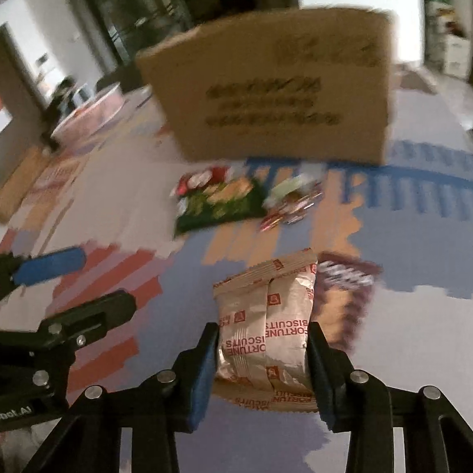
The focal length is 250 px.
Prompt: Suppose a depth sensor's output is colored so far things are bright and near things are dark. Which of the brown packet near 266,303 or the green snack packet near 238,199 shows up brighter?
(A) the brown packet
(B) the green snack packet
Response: (B)

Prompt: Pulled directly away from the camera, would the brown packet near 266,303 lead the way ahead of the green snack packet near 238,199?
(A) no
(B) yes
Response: (A)

